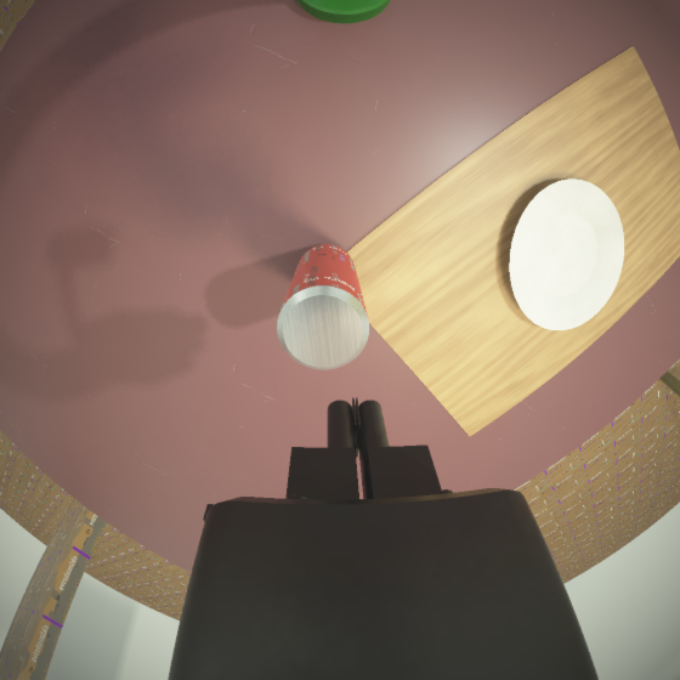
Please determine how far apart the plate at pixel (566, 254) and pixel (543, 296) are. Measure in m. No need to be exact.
0.05 m
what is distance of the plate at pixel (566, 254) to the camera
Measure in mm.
294 mm
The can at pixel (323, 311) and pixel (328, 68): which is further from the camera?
pixel (328, 68)
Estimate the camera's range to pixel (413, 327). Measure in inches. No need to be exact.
13 in
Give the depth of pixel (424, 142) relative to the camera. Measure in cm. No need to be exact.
25 cm
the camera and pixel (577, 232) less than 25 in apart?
yes
